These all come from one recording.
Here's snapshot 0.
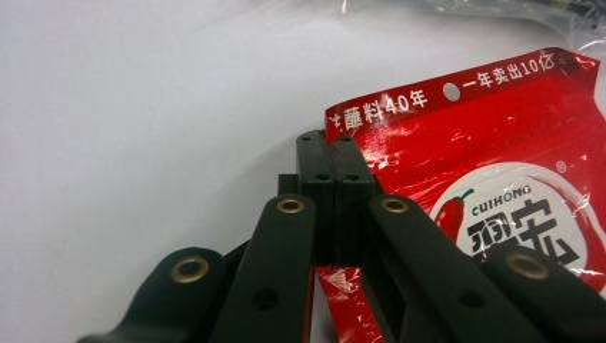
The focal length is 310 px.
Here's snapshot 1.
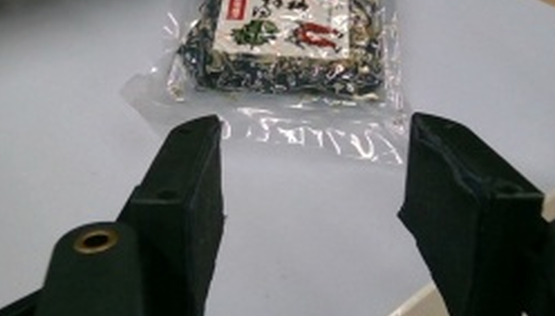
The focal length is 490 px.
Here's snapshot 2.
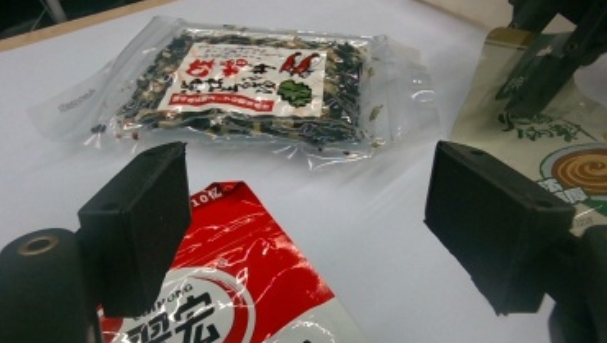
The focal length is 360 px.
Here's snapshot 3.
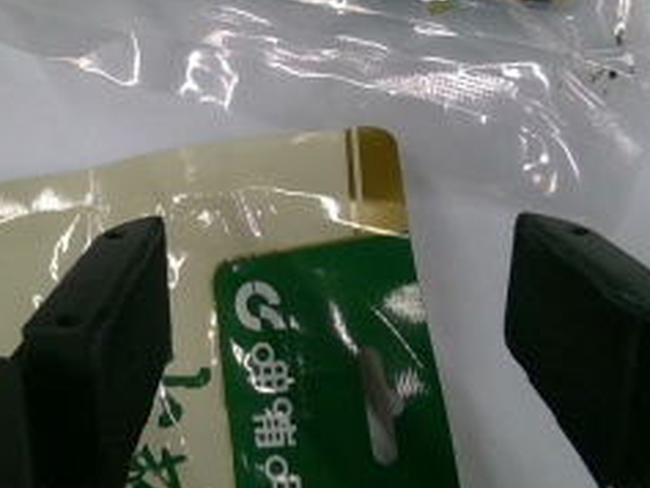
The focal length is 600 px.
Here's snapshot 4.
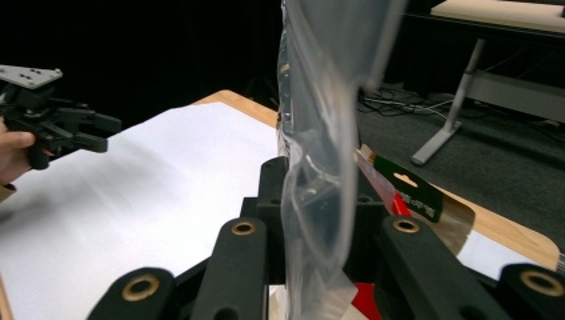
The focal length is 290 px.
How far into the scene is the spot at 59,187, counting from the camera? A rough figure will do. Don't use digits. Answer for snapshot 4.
Fifty-three centimetres
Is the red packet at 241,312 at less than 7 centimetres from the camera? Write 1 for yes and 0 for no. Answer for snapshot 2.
0
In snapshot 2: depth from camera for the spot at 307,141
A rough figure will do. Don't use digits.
Twenty-three centimetres
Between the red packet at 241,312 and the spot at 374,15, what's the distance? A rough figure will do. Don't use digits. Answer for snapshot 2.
Thirty-five centimetres
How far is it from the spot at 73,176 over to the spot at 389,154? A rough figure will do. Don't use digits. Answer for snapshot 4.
One hundred forty-six centimetres
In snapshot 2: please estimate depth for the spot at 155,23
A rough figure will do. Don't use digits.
Thirty-five centimetres
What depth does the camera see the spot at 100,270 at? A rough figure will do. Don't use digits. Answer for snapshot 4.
Forty centimetres
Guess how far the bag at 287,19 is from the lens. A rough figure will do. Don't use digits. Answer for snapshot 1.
Thirty-eight centimetres
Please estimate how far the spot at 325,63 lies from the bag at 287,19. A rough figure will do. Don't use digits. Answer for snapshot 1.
Six centimetres
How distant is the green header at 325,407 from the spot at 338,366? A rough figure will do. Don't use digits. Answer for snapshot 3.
One centimetre
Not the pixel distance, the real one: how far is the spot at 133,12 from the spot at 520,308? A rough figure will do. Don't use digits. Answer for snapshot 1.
Forty-one centimetres
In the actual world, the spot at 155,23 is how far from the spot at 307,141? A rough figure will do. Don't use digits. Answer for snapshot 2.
Twenty-three centimetres
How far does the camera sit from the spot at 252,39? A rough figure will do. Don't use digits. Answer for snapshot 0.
Sixteen centimetres
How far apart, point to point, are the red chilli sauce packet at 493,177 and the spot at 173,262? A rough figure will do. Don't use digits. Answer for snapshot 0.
Eleven centimetres
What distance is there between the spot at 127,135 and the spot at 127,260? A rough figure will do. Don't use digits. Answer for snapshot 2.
Nineteen centimetres
